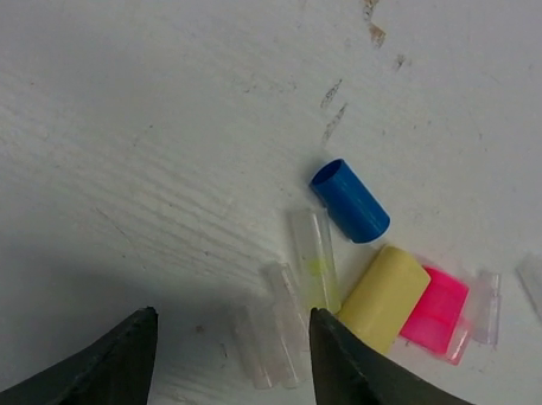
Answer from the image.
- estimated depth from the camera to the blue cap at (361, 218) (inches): 6.7
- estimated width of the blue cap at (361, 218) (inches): 0.7
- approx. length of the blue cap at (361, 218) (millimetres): 33
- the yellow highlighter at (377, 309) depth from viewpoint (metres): 0.171
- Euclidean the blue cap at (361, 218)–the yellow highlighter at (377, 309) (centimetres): 3.4
